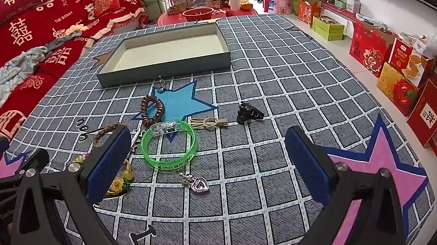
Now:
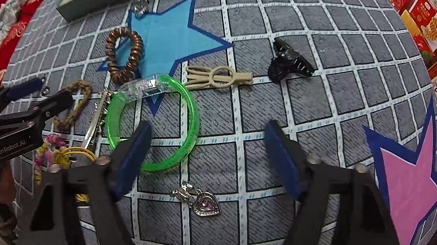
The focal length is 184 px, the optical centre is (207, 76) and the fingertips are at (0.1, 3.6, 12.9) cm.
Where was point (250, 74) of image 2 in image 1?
[225, 119]
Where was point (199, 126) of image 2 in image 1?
[197, 146]
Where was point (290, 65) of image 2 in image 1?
[248, 113]
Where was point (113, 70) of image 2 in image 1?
[145, 118]
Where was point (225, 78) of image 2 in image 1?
[212, 123]
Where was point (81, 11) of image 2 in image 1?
[116, 82]
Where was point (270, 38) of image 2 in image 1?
[239, 102]
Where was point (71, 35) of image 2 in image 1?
[107, 97]
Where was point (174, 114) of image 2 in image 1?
[183, 141]
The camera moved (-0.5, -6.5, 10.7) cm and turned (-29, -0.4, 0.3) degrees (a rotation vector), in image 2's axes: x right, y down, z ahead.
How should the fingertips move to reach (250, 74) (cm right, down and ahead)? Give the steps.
Match in image 1: (225, 119)
Lens distortion: small
With the camera's turn undone = (225, 119) rotated by (29, 0.4, -0.3) degrees = (227, 24)
Parallax in y = 24 - 74 = -50 px
Pixels from centre = 24 - 76 = -52 px
Depth = (focal length × move down - pixels from centre × move ahead) / parallax = (184 × (-6.5) - (-52) × 10.7) / (-50) = (-1196 - (-556.4)) / (-50) = -639.6 / (-50) = 12.8 cm
Right of the camera = (x - centre x) × depth / focal length = (250 - 207) × 12.8 / 184 = 3.0 cm
Down from the camera = (y - centre y) × depth / focal length = (74 - 76) × 12.8 / 184 = -0.1 cm
From the fingertips = (right, down, depth) - fingertips = (3.0, -0.1, 12.8) - (0.1, 3.6, 12.9) = (2.9, -3.7, -0.1) cm
Between the fingers? no
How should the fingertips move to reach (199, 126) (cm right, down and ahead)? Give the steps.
Match in image 1: (197, 146)
Lens distortion: small
With the camera's turn undone = (197, 146) rotated by (29, 0.4, -0.3) degrees = (199, 50)
Parallax in y = 50 - 126 = -76 px
Pixels from centre = 50 - 76 = -26 px
Depth = (focal length × move down - pixels from centre × move ahead) / parallax = (184 × (-6.5) - (-26) × 10.7) / (-76) = (-1196 - (-278.2)) / (-76) = -917.8 / (-76) = 12.1 cm
Right of the camera = (x - centre x) × depth / focal length = (199 - 207) × 12.1 / 184 = -0.5 cm
Down from the camera = (y - centre y) × depth / focal length = (126 - 76) × 12.1 / 184 = 3.3 cm
From the fingertips = (right, down, depth) - fingertips = (-0.5, 3.3, 12.1) - (0.1, 3.6, 12.9) = (-0.6, -0.3, -0.8) cm
Between the fingers? yes
